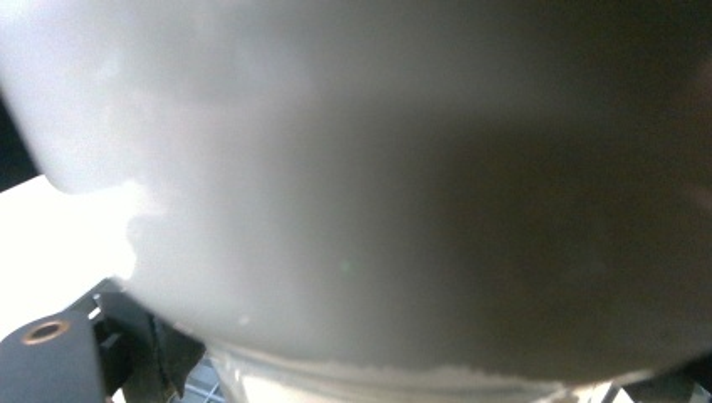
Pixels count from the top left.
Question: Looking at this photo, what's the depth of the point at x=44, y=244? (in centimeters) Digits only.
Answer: 36.5

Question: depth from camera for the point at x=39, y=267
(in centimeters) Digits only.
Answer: 33.7

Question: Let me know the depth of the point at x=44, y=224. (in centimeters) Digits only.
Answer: 39.4

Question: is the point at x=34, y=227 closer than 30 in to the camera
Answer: Yes.

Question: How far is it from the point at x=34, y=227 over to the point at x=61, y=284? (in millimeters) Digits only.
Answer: 120

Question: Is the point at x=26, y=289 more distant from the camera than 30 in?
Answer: No.

